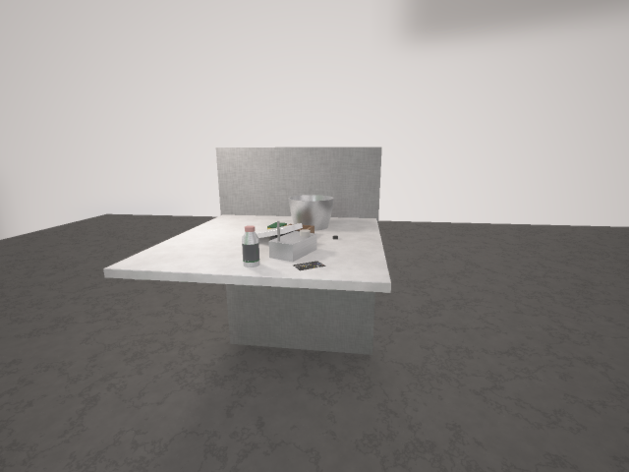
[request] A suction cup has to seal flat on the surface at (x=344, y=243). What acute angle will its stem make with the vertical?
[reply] 0 deg
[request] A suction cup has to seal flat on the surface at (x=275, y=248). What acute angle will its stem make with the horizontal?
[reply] 0 deg
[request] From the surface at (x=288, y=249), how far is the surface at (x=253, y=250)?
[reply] 11.3 centimeters
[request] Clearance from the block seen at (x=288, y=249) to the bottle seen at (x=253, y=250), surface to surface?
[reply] 5.6 centimeters
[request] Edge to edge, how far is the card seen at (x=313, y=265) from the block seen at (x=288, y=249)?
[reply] 2.7 centimeters
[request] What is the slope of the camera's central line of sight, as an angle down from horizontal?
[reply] 14 deg
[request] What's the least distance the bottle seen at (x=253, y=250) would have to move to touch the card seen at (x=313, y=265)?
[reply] 10.0 centimeters
